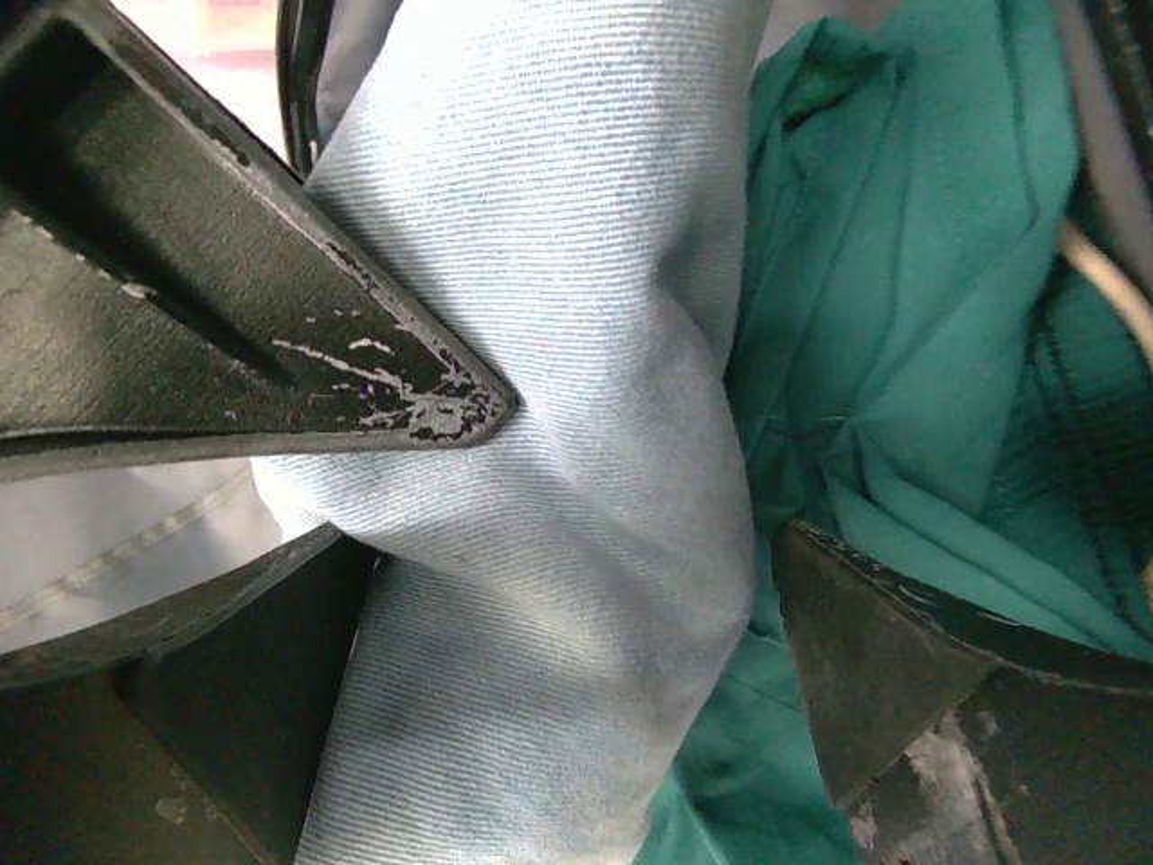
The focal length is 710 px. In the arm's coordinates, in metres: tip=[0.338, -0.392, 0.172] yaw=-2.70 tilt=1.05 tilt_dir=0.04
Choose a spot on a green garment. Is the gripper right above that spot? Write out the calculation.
Green garment: at (901, 325)
Spot straight below the gripper: (783, 452)
Error right in the image ≈ 0.010 m
Error up in the image ≈ 0.034 m
Image right, in the arm's axes = (cos(yaw), sin(yaw)) = (cos(-2.70), sin(-2.70)) = (-0.904, -0.427)
Image up, in the arm's axes = (-sin(yaw), cos(yaw)) = (0.427, -0.904)
Move = error right × image right + error up × image up = 0.010 × (-0.904, -0.427) + 0.034 × (0.427, -0.904) = (0.005, -0.035) m
Target = tip + move = (0.338, -0.392) + (0.005, -0.035) = (0.343, -0.427) m
Distance to move = √(0.005² + (-0.035)²) = 0.035 m
Lined up (within 0.02 m)? 0.035 ≥ 0.02, so no
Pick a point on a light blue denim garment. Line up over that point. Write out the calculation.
Light blue denim garment: at (559, 361)
Spot straight below the gripper: (783, 452)
Error right in the image ≈ 0.016 m, after correcting for the viewing angle (in raw pixels, the point is left of the landing spot)
Error up in the image ≈ 0.047 m
Image right, in the arm's axes = (cos(yaw), sin(yaw)) = (cos(-2.70), sin(-2.70)) = (-0.904, -0.427)
Image up, in the arm's axes = (-sin(yaw), cos(yaw)) = (0.427, -0.904)
Move = error right × image right + error up × image up = 0.016 × (-0.904, -0.427) + 0.047 × (0.427, -0.904) = (0.006, -0.049) m
Target = tip + move = (0.338, -0.392) + (0.006, -0.049) = (0.344, -0.441) m
Distance to move = √(0.006² + (-0.049)²) = 0.049 m
Lined up before moving (within 0.02 m)? 0.049 ≥ 0.02, so no
